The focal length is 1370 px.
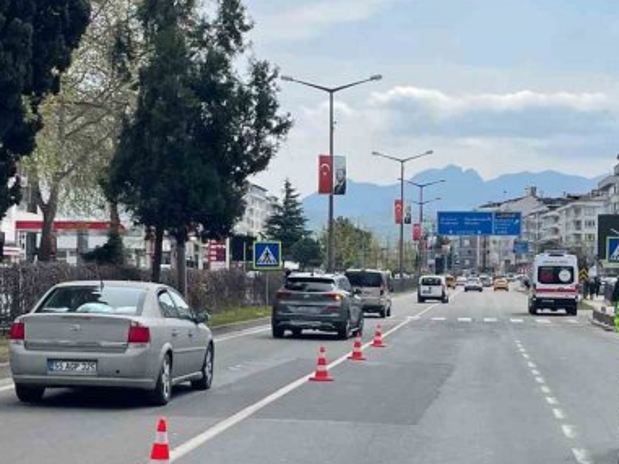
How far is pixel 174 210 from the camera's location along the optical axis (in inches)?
1404

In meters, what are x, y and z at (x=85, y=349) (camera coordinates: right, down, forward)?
(-2.57, 1.35, 15.77)

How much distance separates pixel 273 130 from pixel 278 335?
6.33 metres

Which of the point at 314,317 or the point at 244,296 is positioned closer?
the point at 314,317

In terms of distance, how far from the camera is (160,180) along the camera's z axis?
116ft

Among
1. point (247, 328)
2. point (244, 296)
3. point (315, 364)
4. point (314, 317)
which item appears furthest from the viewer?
point (244, 296)

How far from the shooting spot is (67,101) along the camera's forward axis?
4094 centimetres

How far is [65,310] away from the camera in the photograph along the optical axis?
1604 centimetres

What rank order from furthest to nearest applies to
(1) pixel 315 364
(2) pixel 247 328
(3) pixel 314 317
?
(2) pixel 247 328
(3) pixel 314 317
(1) pixel 315 364

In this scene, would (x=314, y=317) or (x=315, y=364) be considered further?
(x=314, y=317)

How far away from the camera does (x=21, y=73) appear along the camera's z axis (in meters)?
22.3

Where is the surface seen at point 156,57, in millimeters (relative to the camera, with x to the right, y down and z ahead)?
(-3851, -4403, 34865)

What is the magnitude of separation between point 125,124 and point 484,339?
436 inches

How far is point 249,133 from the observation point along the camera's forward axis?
37.0 m

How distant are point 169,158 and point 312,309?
18.3 ft

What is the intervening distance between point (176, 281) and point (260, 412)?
2285cm

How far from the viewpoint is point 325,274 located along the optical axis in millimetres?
33828

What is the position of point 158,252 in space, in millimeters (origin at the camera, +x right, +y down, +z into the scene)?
(-3967, 537, 36120)

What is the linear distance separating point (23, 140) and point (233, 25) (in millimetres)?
14429

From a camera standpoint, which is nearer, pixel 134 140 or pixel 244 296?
pixel 134 140

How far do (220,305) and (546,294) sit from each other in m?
18.7

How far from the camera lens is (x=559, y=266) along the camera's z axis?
59.4m

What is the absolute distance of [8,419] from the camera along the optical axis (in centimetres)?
1463
